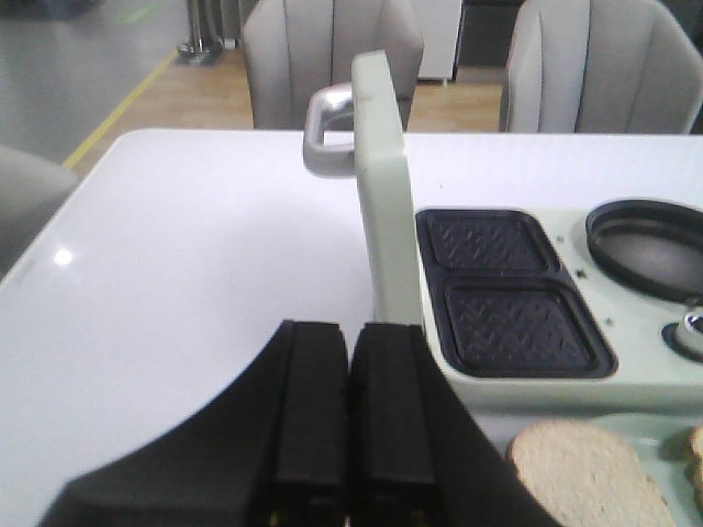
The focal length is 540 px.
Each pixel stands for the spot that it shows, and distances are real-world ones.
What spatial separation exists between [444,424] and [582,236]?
537 millimetres

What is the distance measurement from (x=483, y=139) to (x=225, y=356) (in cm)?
60.0

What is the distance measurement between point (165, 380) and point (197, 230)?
0.784 ft

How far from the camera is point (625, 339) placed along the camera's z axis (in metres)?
0.45

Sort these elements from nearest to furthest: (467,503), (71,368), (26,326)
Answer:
(467,503)
(71,368)
(26,326)

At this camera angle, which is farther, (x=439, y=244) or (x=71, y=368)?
(x=439, y=244)

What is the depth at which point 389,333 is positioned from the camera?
10.9 cm

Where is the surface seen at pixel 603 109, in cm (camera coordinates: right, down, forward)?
(63.6, -32.9, 137.5)

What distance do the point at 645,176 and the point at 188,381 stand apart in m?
0.71

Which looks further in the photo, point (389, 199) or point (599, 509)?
point (599, 509)

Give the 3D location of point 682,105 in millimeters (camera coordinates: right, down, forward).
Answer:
(778, -314, 1280)

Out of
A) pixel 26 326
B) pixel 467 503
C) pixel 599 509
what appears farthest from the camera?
pixel 26 326

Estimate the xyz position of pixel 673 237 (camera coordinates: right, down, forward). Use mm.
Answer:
(343, -2, 580)

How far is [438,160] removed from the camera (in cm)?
84.4

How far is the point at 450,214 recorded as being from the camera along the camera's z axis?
608 mm

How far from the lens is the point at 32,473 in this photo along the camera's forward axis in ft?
1.33

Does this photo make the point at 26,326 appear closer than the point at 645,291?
No

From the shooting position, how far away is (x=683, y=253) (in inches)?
21.84

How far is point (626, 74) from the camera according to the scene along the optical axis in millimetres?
1329

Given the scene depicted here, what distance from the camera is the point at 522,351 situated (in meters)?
0.44

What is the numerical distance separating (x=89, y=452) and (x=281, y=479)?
0.42 m

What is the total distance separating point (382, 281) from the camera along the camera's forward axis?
348 millimetres
